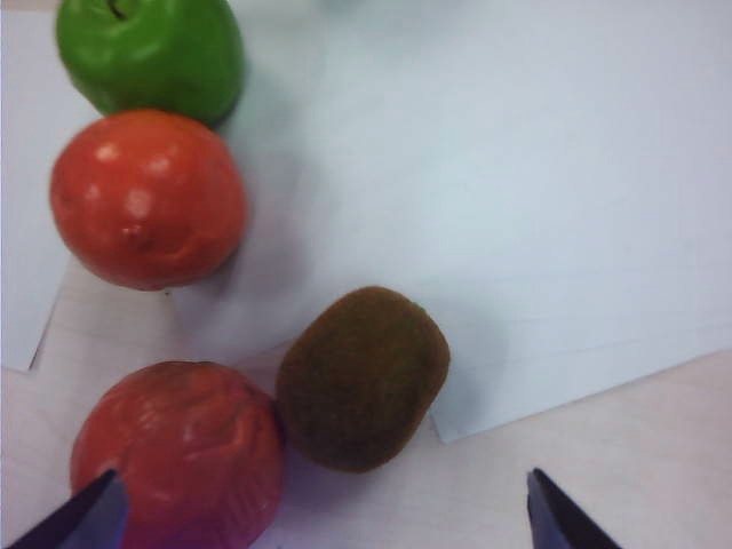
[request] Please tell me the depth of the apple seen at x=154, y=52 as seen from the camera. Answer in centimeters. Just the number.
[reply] 21.6
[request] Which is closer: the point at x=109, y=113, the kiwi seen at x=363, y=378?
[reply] kiwi seen at x=363, y=378
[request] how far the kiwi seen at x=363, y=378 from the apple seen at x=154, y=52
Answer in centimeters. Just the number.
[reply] 15.8
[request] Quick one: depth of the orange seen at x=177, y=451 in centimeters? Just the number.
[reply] 17.0
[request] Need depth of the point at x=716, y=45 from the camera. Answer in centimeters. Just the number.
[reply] 23.7
